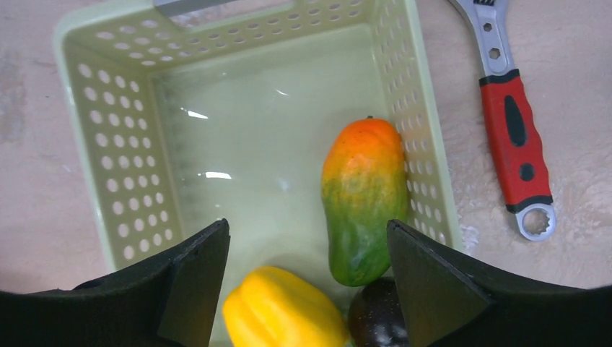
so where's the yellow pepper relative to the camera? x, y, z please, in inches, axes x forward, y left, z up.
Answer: 8.1, 0.8, -3.5
